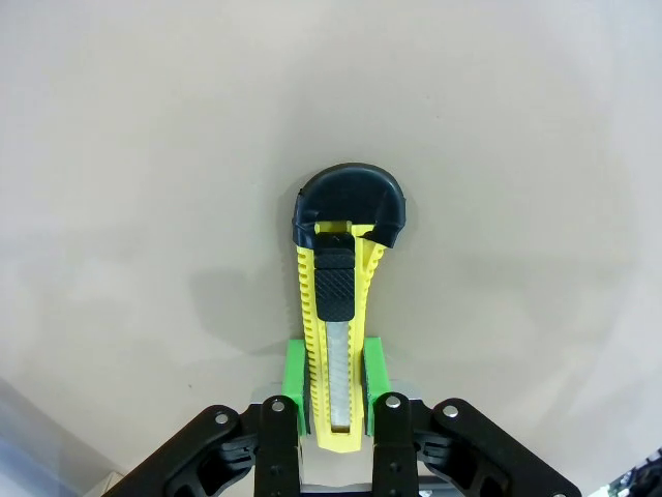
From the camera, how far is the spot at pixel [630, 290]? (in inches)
5.9

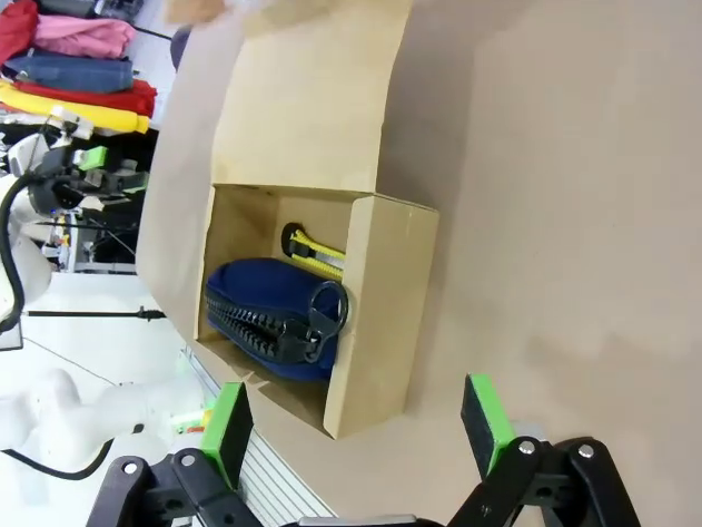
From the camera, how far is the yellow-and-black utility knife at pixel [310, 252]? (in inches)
16.7

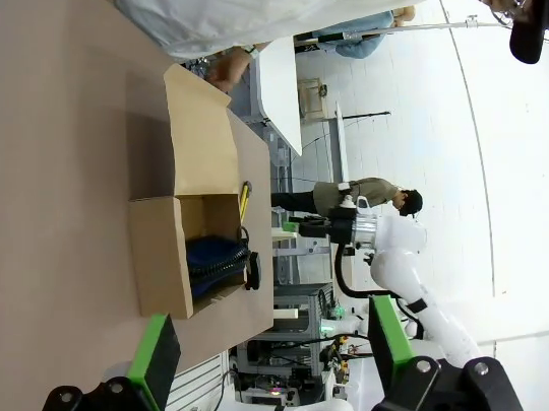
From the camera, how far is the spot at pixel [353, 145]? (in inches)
182.3

